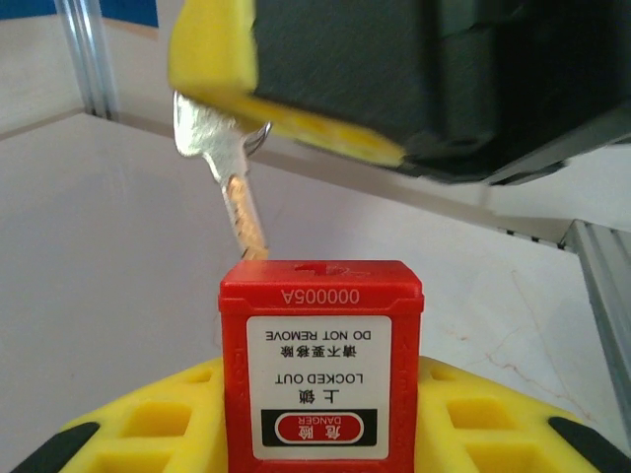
[INFO] range to the key at (232, 168): 10 cm.
[INFO] shallower of the surface at (35, 259) and the red padlock at (320, 366): The red padlock at (320, 366).
[INFO] lens-to-surface at (98, 323) distance: 29 cm.
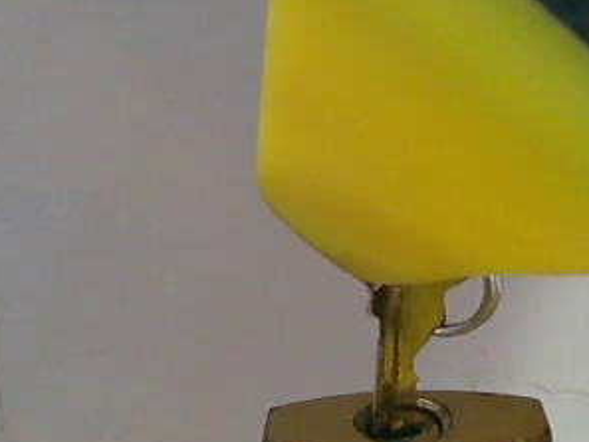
[INFO] range to the surface at (54, 318): 30 cm.
[INFO] shallower of the key at (401, 351) and the surface at (225, 157): The key at (401, 351).
[INFO] lens-to-surface at (209, 34) distance: 34 cm.
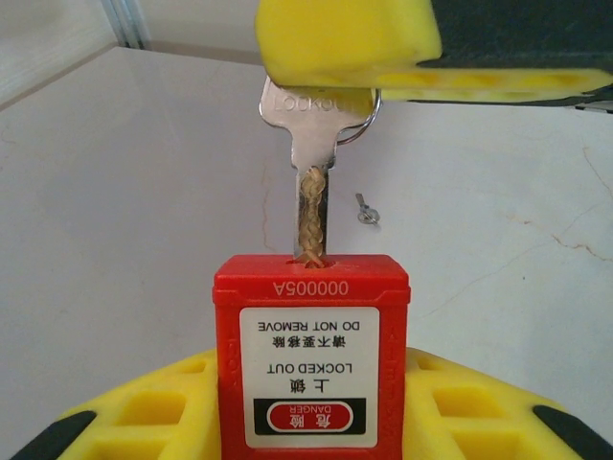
[INFO] range to the surface at (510, 24): 5 cm.
[INFO] shallower of the surface at (157, 133) and the flat silvery metal key at (310, 182): The flat silvery metal key at (310, 182).
[INFO] lens-to-surface at (50, 413) distance: 21 cm.
